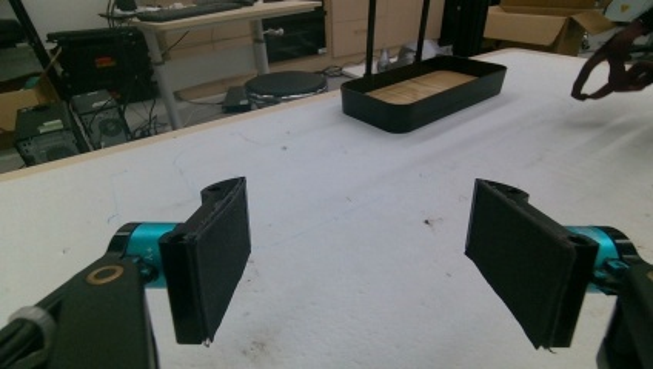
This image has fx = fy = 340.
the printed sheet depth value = Not visible
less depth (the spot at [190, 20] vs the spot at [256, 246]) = The spot at [256, 246]
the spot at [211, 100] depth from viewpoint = 2.36 metres
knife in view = No
